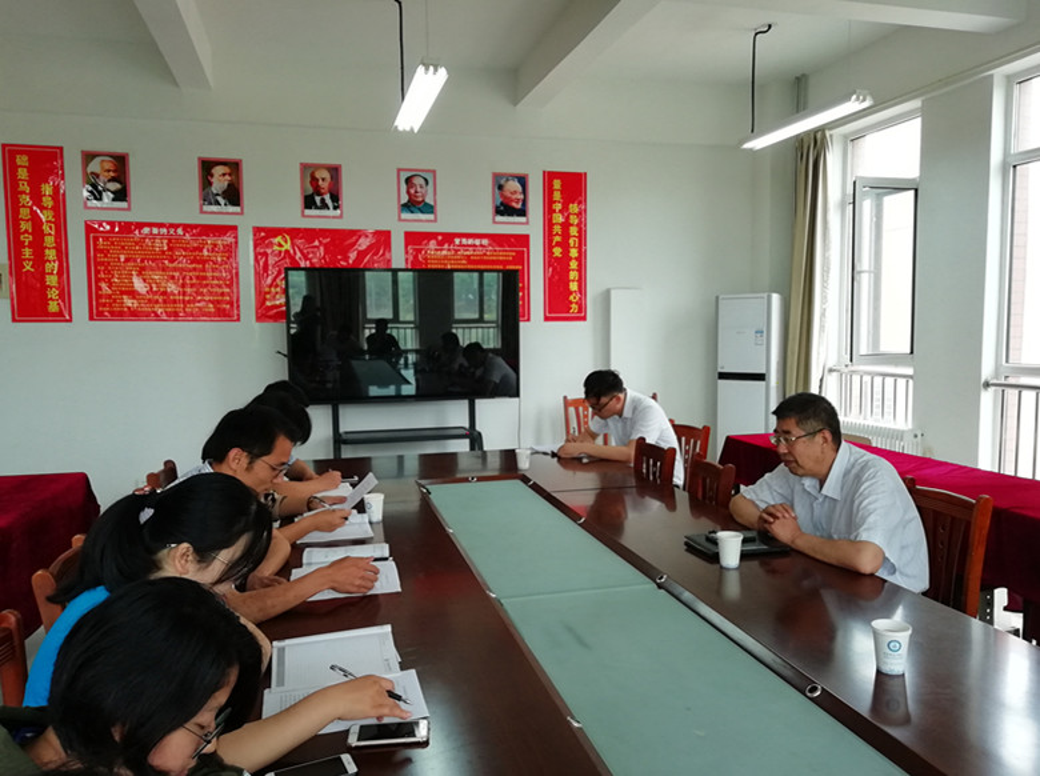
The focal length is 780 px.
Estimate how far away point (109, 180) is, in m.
5.409
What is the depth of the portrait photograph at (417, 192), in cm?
579.3
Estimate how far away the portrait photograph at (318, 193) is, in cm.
561.7
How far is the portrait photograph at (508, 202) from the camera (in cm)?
597.5
